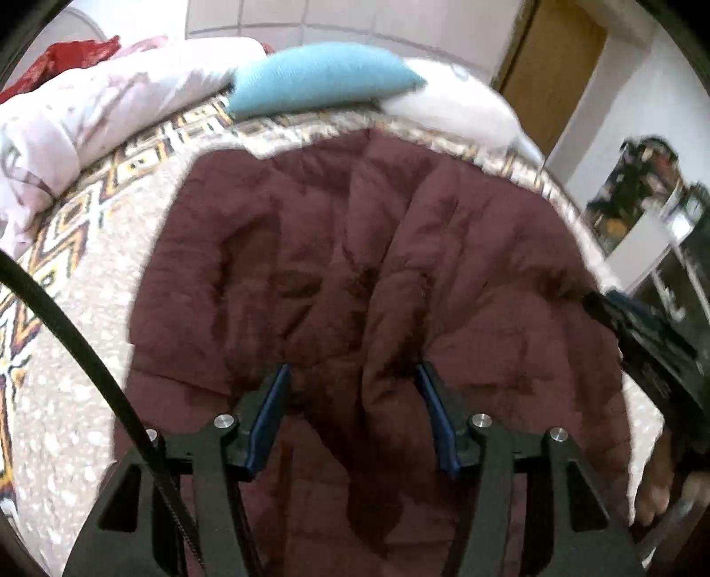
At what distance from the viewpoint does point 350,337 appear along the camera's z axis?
0.467ft

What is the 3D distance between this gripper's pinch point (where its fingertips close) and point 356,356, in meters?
0.010

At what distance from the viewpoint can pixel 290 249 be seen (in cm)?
16.7

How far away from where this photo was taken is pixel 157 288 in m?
0.148

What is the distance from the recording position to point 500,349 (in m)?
0.138

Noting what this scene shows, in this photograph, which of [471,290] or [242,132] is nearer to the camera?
[471,290]

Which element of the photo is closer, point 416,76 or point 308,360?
point 308,360

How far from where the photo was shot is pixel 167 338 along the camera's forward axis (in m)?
0.142

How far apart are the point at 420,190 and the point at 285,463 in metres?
0.195

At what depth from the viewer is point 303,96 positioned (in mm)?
432

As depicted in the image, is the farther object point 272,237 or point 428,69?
point 428,69

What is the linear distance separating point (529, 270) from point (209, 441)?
0.669 ft

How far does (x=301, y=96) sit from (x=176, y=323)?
506 millimetres

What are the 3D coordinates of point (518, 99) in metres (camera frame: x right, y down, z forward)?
(1.554, -1.847, 1.701)

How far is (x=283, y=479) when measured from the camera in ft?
0.408

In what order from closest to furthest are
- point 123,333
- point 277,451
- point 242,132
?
point 277,451 → point 123,333 → point 242,132

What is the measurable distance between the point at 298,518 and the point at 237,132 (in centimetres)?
55.0

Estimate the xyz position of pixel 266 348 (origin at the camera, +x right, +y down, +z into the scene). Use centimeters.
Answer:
(-4.8, 2.9, 14.5)

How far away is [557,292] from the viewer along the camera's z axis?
0.549ft

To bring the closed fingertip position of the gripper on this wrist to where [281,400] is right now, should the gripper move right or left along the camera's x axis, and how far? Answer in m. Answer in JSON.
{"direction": "left", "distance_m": 0.027}

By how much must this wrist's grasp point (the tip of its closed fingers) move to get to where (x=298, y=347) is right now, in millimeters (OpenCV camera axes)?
(-30, -7, 15)

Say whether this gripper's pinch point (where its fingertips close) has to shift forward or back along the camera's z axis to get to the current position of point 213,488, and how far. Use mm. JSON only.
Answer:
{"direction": "back", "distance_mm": 85}

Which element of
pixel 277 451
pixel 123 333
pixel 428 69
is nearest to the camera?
pixel 277 451

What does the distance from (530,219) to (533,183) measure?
0.523m

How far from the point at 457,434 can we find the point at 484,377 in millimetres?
73

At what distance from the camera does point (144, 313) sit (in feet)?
0.480

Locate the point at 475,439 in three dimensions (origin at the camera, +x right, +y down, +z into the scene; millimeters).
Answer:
(36, 42, 66)
